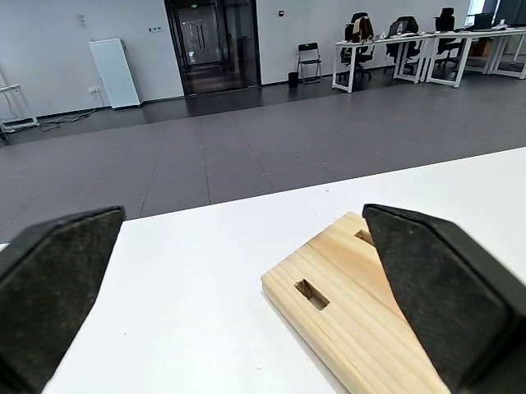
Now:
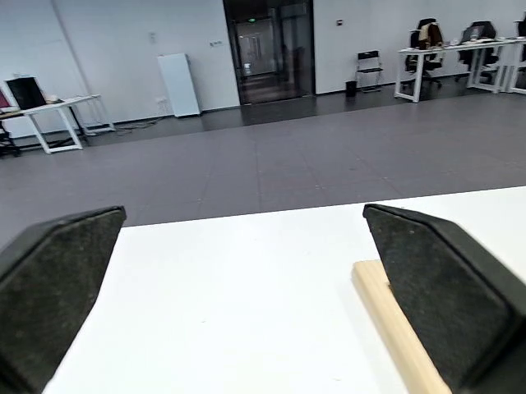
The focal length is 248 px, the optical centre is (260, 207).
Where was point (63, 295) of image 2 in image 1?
on the gripper
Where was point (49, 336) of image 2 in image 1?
on the gripper
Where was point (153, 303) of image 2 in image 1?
hidden
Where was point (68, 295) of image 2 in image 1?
on the gripper
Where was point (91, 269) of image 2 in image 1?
on the gripper
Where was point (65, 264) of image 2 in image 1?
on the gripper
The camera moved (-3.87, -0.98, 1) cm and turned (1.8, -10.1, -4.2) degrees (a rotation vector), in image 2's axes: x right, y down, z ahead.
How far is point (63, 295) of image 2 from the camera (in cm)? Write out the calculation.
In image 1: it moves with the camera, so can't triangulate
Depth by eye ≈ 6.6 cm
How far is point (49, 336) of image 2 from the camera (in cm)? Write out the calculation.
In image 1: it moves with the camera, so can't triangulate
Depth by eye ≈ 6.0 cm
